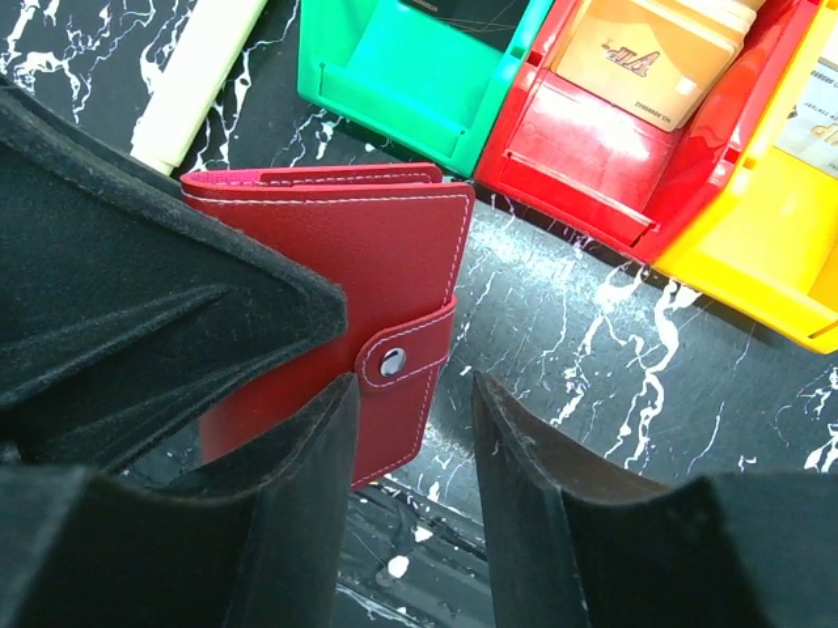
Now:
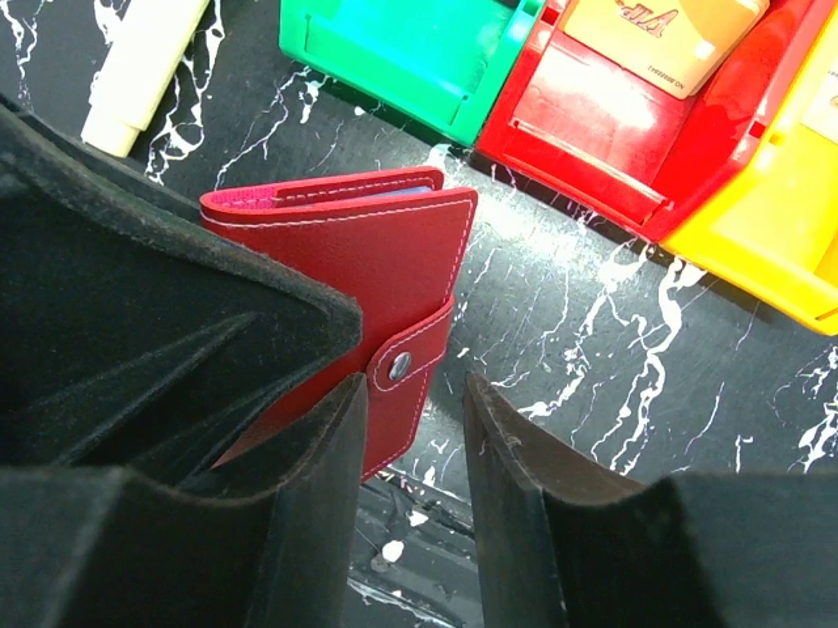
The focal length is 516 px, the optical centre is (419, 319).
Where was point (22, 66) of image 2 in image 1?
[77, 113]
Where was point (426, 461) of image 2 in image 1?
[430, 476]
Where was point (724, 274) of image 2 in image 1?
[715, 293]
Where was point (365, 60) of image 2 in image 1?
[373, 102]
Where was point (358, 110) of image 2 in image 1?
[368, 147]
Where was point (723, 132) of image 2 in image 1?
[704, 159]
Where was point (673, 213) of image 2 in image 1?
[661, 235]
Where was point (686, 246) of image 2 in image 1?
[676, 267]
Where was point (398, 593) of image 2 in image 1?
[403, 610]
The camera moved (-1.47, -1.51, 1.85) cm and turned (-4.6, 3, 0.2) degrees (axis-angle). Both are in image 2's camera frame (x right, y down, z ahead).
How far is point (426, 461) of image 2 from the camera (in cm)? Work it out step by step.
In image 1: (430, 476)
Lens distortion: small
With the camera's turn undone = (430, 476) rotated by (4.6, -3, -0.2) degrees = (403, 432)
Disparity in y = 432 - 461 = -29 px
Pixels from centre = 432 - 319 = 113 px
Depth = (focal length * move down - pixels from centre * move ahead) / disparity = (516 * (-1.51) - 113 * 1.85) / (-29) = (-779.16 - 209.05) / (-29) = -988.21 / (-29) = 34.1 cm
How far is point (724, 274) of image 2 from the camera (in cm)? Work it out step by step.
In image 1: (715, 293)
Lens distortion: small
With the camera's turn undone = (715, 293) rotated by (4.6, -3, -0.2) degrees = (682, 252)
Disparity in x = 682 - 724 = -42 px
Pixels from centre = 682 - 419 = 263 px
Depth = (focal length * move right - pixels from centre * move ahead) / disparity = (516 * (-1.47) - 263 * 1.85) / (-42) = (-758.52 - 486.55) / (-42) = -1245.07 / (-42) = 29.6 cm
